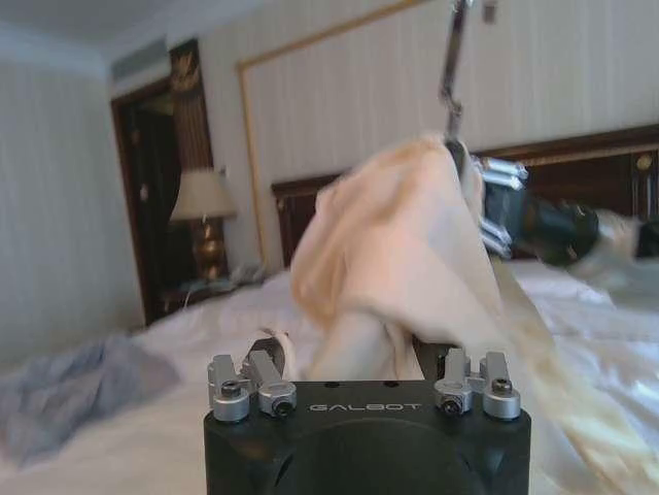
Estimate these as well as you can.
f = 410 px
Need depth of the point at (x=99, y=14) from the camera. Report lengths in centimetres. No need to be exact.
The camera is 281 centimetres from the point at (x=99, y=14).
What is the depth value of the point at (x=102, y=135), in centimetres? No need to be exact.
It's roughly 339 centimetres from the lens.
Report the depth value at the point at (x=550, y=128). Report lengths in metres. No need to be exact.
Its depth is about 1.78 metres.
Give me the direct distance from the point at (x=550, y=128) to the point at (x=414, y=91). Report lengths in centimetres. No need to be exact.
Best guess: 67 centimetres.
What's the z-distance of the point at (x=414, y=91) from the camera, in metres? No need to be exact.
Estimated at 2.06 metres.
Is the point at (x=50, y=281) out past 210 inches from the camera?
Nope.
